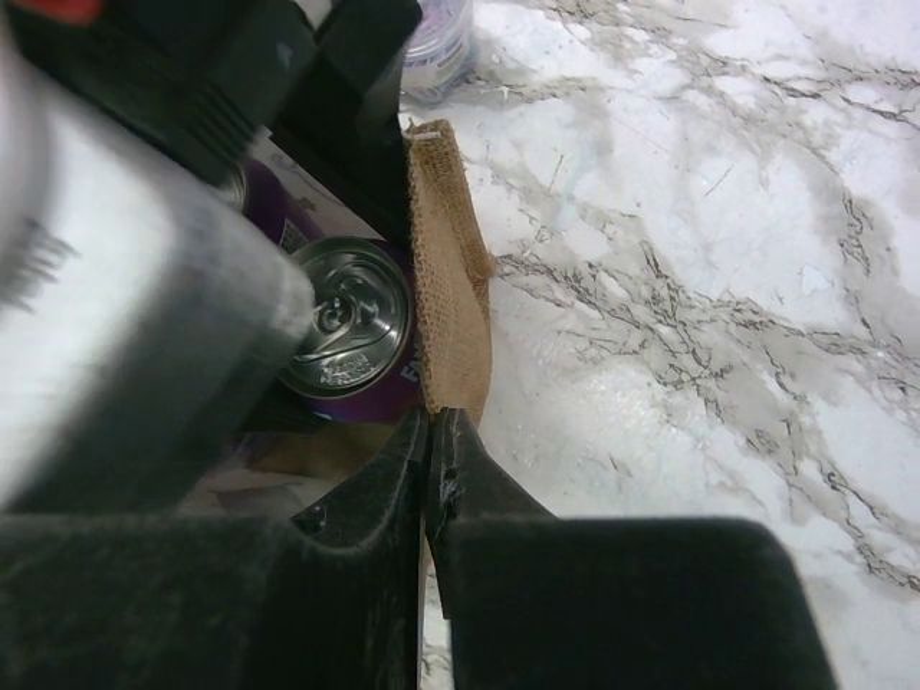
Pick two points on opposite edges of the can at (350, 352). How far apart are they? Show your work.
Physical span ≈ 5.8 cm
Opposite edges: (350, 237), (350, 420)
Span in the image = 420 − 237 = 183 px
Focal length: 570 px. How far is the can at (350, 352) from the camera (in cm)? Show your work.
Depth = focal length × physical span / span in the image = 570 × 5.8 / 183 = 18.1 cm
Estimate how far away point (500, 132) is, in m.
0.303
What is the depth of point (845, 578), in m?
0.271
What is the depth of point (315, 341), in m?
0.176
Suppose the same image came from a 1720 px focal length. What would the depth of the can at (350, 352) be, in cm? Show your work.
Depth = focal length × physical span / span in the image = 1720 × 5.8 / 183 = 54.5 cm
